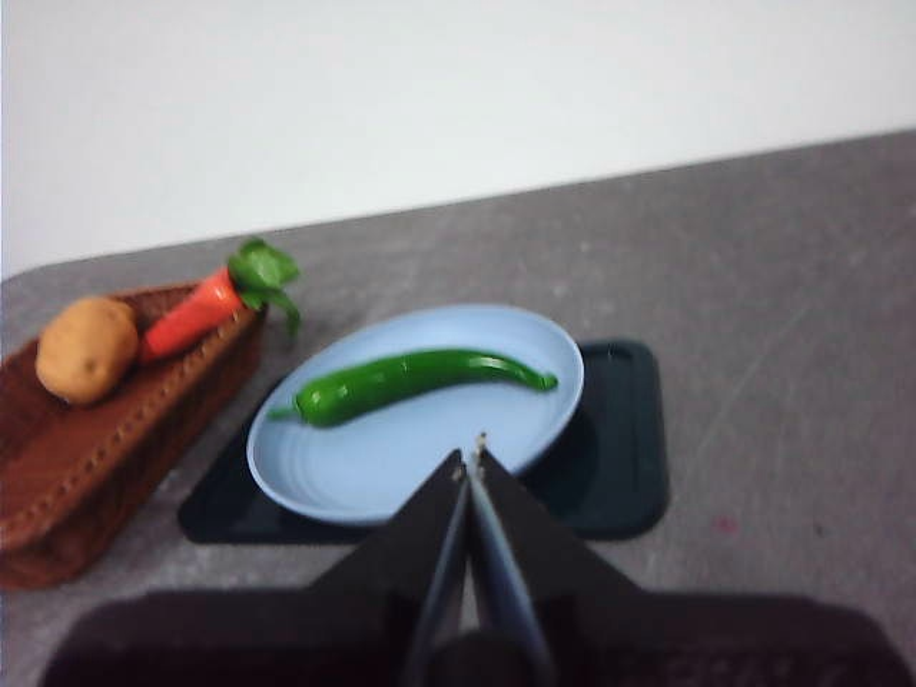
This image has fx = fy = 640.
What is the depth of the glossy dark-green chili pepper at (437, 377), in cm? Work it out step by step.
Physical span ~ 14.4 cm
Endpoints: (293, 401), (523, 364)
Apparent span = sqrt((523 - 293)**2 + (401 - 364)**2) = 233 px
Distance from the camera = focal length * physical span / apparent span = 640 * 14.4 / 233 = 39.6 cm
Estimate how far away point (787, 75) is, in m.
0.636
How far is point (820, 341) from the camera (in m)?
0.384
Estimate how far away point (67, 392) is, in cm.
46.6
